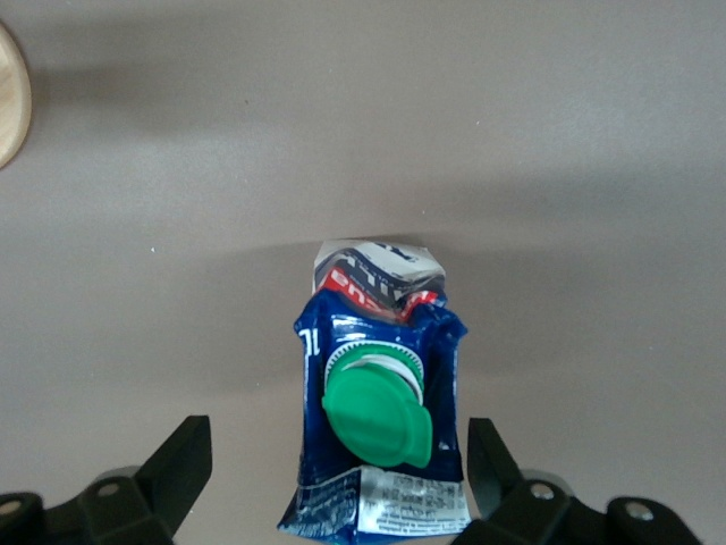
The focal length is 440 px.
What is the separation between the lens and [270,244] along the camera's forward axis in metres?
0.32

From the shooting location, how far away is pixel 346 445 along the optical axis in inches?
5.10

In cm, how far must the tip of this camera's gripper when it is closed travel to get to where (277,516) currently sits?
26.2

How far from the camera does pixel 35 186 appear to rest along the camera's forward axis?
0.31 m

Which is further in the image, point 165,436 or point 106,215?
point 165,436

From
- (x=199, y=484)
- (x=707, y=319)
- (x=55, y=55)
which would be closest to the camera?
(x=199, y=484)

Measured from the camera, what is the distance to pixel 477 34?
288 millimetres

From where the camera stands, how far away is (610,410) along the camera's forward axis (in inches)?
13.84

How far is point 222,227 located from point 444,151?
16.6cm

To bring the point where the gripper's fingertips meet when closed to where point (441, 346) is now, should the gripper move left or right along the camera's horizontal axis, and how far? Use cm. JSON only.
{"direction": "right", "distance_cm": 3.5}

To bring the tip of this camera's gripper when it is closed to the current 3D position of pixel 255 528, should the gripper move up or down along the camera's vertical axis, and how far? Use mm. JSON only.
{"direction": "down", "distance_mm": 155}

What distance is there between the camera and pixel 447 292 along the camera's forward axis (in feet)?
1.08

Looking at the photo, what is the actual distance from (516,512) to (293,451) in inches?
11.51

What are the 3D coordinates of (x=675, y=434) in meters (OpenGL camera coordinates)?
(0.253, -0.129, -0.357)

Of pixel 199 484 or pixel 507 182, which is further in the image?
pixel 507 182

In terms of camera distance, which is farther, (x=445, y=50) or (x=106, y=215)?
(x=106, y=215)

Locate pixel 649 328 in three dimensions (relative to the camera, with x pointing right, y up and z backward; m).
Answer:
(0.218, -0.039, -0.336)

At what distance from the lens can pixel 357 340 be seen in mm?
135

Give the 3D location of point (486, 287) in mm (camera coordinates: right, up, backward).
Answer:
(89, -8, -327)

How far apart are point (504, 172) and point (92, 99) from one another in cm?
28.7

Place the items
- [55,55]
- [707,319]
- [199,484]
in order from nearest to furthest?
1. [199,484]
2. [55,55]
3. [707,319]

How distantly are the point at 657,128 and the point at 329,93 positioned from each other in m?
0.23

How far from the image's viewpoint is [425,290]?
166mm

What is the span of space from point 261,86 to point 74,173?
0.15 m

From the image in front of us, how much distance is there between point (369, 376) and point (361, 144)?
0.716ft

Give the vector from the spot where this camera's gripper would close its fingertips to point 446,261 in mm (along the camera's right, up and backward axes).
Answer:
(69, 74, -158)

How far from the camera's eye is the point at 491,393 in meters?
0.35
